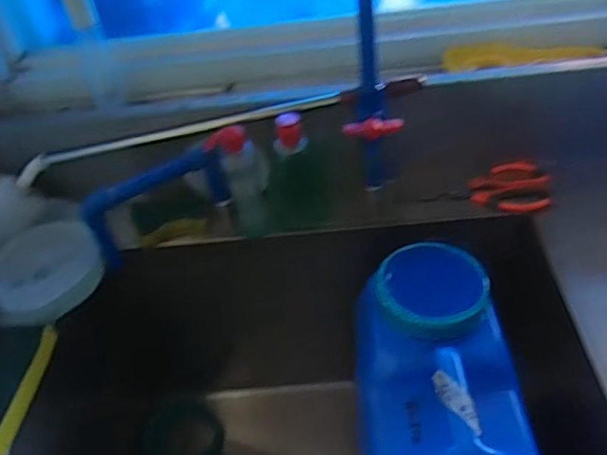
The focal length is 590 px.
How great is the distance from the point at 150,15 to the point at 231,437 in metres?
0.731

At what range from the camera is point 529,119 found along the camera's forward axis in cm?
73.2

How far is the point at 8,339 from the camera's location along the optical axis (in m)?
0.649

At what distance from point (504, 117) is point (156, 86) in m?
0.460

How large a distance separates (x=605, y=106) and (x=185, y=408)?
77.3 cm

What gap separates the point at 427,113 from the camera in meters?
0.732

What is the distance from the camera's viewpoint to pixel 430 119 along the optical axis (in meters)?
0.735

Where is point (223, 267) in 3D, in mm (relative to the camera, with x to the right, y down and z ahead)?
(-141, 70, 1035)

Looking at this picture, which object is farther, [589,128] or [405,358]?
[589,128]

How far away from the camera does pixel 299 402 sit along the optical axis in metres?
1.086

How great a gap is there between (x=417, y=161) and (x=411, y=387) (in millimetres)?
301

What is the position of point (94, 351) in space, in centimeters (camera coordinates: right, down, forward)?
(-31.1, 18.4, 87.8)

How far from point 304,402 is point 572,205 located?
596 mm

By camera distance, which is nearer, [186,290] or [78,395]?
[78,395]

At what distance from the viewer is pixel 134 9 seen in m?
0.919

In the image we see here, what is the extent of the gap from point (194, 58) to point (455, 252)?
1.429ft

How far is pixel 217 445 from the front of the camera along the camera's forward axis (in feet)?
3.304

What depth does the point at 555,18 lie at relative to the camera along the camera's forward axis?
2.536 ft

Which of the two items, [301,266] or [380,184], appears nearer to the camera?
[380,184]

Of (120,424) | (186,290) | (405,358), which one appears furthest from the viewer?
(186,290)

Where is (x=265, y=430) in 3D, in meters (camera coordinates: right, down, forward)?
(-0.070, 0.371, 1.074)

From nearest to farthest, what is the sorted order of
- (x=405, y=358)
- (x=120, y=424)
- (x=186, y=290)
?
(x=405, y=358) < (x=120, y=424) < (x=186, y=290)

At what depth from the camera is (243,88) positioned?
2.634 ft
